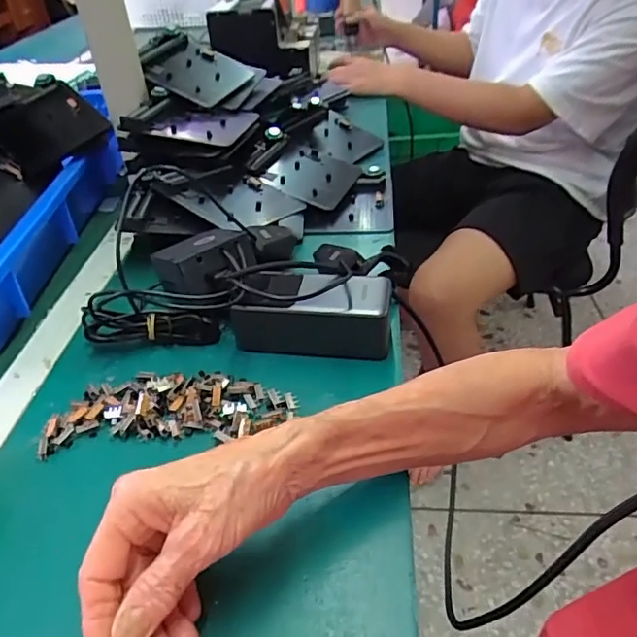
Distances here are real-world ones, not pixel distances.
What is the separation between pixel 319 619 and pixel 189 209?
40.6cm

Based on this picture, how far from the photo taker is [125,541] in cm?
26.5

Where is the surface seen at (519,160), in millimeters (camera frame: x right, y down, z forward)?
(390, -307, 1062)

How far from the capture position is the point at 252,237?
50.8 centimetres

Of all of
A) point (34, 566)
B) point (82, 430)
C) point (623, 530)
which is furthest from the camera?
point (623, 530)

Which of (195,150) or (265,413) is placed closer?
(265,413)

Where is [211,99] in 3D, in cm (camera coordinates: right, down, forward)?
(-13.1, -26.7, 66.7)

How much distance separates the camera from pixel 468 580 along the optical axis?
1.062 m

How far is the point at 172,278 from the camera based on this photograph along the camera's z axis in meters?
0.470

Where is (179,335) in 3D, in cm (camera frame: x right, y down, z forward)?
(-12.2, 1.5, 47.7)

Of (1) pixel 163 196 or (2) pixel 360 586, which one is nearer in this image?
(2) pixel 360 586

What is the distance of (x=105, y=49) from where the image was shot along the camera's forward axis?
62.1 cm

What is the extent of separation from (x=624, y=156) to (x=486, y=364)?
761 mm

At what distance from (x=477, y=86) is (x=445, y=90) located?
62 millimetres

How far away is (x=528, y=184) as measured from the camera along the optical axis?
1023mm

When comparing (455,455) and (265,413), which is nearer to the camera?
(455,455)

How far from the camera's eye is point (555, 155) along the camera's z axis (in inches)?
40.86

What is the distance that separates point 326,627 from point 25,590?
7.35 inches

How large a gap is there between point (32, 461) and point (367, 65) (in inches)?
37.00

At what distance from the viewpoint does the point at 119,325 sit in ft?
1.527

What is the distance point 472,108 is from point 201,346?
75.9cm

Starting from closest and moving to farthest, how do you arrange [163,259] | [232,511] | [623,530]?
[232,511] → [163,259] → [623,530]

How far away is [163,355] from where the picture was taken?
0.472 meters
